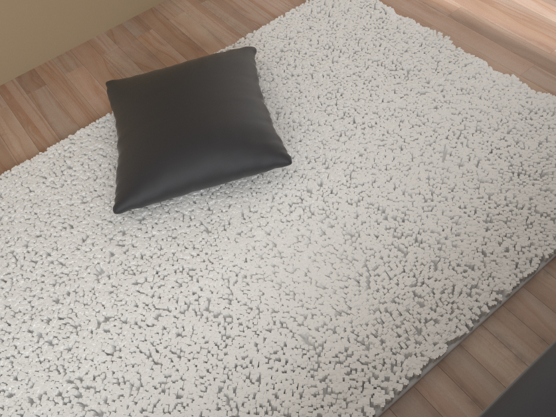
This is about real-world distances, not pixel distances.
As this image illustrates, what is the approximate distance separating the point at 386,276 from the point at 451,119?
2.15 ft

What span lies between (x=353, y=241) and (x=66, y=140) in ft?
3.62

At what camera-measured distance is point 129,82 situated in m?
2.06

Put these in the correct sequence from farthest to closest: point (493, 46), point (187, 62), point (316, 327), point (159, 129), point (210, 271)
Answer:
point (493, 46) → point (187, 62) → point (159, 129) → point (210, 271) → point (316, 327)

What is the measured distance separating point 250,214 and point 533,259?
825 millimetres

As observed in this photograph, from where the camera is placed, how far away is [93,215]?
6.21ft

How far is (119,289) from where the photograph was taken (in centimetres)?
173

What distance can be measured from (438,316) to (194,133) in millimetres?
890

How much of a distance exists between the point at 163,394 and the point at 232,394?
0.59 feet

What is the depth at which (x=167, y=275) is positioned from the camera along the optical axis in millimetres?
1753

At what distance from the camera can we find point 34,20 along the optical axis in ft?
7.46

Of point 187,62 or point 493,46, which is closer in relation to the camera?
point 187,62

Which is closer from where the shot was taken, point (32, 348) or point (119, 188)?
point (32, 348)

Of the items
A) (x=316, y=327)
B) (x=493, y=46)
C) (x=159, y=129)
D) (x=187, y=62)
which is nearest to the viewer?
(x=316, y=327)

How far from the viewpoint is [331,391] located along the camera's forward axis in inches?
60.2

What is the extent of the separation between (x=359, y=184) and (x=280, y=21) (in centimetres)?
90

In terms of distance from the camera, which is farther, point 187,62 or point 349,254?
point 187,62

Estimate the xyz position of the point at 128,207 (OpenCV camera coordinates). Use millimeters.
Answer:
(-465, -3, 1812)

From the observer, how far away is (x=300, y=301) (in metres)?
1.67

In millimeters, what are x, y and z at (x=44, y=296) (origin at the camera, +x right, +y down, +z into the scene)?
(-691, 260, 1741)

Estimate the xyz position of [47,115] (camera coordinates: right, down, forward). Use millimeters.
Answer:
(-902, -361, 2234)

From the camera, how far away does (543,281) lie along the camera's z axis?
5.50ft

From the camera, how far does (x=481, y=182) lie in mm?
1860
